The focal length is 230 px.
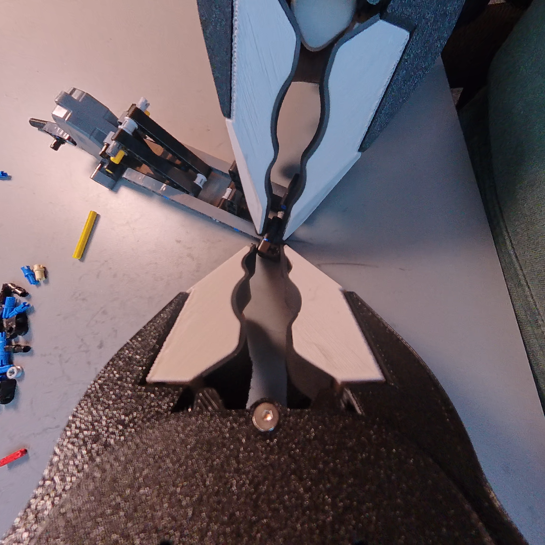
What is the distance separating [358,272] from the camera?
0.15m

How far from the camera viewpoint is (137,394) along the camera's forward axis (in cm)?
6.0

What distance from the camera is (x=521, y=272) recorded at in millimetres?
121

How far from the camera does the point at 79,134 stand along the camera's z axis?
5.77 inches

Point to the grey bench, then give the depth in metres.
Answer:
(398, 236), 0.148 metres

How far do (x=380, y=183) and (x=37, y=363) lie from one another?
271mm

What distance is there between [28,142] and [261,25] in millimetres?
259

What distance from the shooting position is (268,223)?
0.15m

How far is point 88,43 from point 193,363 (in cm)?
35.2

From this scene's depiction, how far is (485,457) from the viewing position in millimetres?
116

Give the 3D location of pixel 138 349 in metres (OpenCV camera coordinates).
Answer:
(-0.042, 0.024, 0.072)

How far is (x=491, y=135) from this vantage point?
13.5 cm

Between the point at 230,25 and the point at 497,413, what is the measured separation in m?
0.21

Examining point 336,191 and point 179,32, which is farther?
point 179,32

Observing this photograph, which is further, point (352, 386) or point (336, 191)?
point (336, 191)

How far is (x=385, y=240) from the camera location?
0.487 feet

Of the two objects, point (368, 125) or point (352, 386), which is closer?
point (352, 386)

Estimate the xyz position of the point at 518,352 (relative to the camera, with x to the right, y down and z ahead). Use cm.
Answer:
(13.3, 4.4, 12.4)
